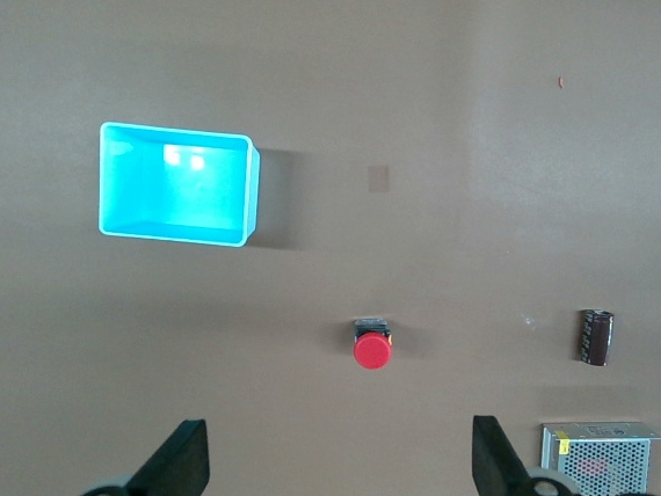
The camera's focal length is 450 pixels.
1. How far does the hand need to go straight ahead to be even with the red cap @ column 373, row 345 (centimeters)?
Approximately 29.3 centimeters.
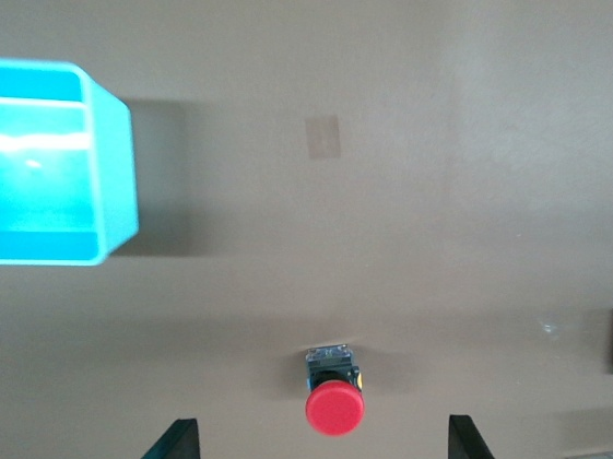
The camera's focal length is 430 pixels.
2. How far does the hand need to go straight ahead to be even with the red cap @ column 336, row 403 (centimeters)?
Approximately 10.9 centimeters.
